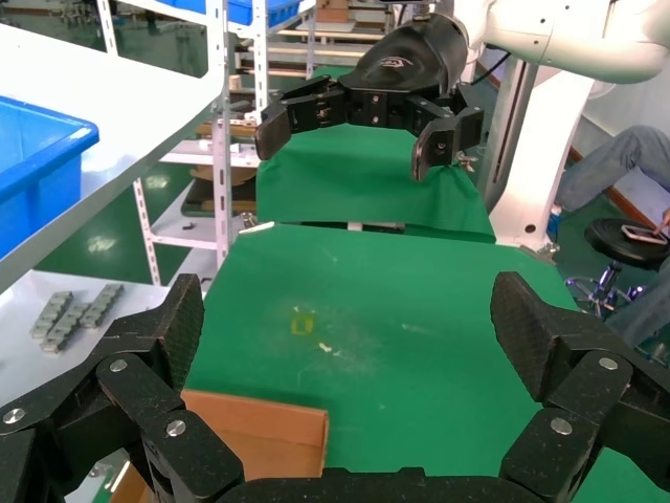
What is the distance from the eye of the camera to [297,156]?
132.1 cm

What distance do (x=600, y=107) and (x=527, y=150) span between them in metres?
1.717

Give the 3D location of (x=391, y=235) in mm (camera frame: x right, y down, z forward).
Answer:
(107, -31, 894)

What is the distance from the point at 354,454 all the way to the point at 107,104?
52.1 centimetres

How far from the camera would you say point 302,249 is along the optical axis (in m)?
0.832

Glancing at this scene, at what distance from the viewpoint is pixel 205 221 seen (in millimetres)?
1791

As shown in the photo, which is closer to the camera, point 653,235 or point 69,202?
point 69,202

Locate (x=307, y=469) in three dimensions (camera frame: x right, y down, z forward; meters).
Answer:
(-0.030, 0.233, 0.481)

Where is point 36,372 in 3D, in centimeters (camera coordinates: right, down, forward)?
(-47.9, 19.4, 70.0)

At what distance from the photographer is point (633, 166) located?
6.025ft

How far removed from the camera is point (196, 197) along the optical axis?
192.8cm

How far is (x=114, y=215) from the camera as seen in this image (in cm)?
227.4

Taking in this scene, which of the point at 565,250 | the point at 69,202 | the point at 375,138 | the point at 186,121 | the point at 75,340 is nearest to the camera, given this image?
the point at 69,202

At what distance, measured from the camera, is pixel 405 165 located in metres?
1.286

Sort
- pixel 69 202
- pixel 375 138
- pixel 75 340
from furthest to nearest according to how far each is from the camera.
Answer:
pixel 375 138 → pixel 75 340 → pixel 69 202

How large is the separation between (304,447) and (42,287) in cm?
68.7

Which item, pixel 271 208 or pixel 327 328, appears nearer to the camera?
pixel 327 328

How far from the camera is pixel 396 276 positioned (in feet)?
2.581

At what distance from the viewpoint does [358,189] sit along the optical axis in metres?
1.340

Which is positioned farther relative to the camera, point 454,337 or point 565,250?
point 565,250

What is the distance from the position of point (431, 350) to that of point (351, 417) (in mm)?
166

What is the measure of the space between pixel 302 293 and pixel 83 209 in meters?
0.391

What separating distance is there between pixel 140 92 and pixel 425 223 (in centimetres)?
93.6
